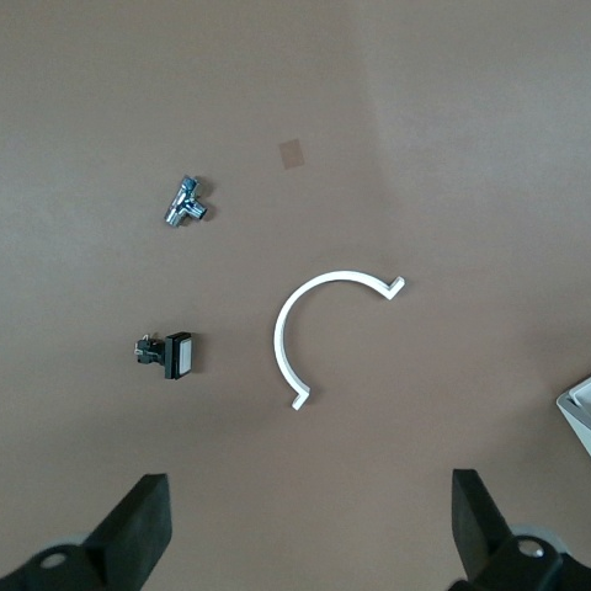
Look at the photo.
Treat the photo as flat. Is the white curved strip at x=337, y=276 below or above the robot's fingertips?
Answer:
Above
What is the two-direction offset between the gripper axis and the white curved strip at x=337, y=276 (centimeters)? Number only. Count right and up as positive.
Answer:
[0.3, 5.6]
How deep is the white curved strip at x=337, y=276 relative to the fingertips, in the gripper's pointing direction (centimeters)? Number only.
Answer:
39.6
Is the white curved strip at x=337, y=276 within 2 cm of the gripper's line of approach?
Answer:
No
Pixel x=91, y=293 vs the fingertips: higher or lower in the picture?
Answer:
Higher
